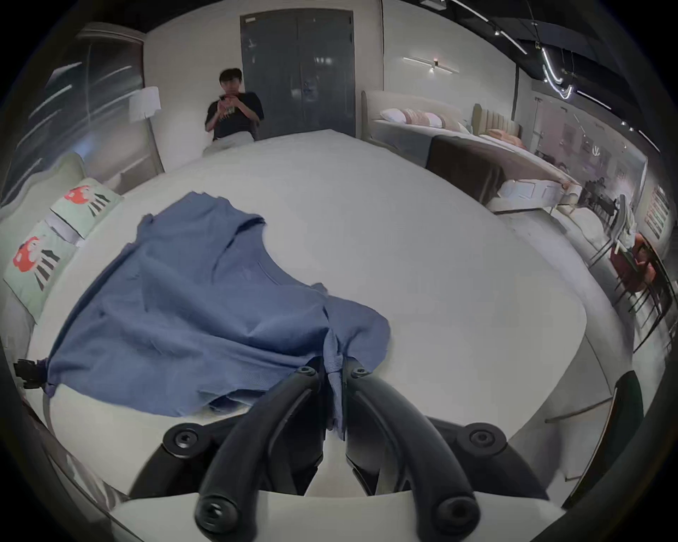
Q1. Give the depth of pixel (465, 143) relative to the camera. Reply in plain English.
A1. I'd estimate 110.7 centimetres.

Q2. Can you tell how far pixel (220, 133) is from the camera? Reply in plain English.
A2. It's 120.3 centimetres away.

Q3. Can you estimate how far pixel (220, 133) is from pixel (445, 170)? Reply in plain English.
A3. It's about 184.8 centimetres.

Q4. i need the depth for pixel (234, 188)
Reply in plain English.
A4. It's roughly 40.6 centimetres from the lens.

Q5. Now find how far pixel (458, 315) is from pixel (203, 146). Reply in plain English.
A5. approx 298.4 centimetres

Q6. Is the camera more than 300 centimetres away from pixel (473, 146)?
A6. No.

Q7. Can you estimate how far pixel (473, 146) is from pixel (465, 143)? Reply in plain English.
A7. Around 7.2 centimetres, point to point.

